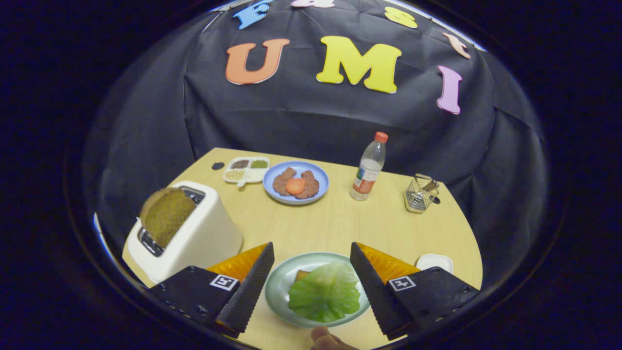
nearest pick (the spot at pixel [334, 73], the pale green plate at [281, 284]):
The pale green plate at [281, 284]
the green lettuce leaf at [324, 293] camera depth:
201 millimetres
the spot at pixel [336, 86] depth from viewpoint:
565 millimetres
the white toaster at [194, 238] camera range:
143 millimetres
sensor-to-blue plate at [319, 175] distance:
534 millimetres
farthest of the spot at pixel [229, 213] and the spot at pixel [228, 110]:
The spot at pixel [228, 110]
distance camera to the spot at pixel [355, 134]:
685 millimetres
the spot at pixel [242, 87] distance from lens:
551 millimetres
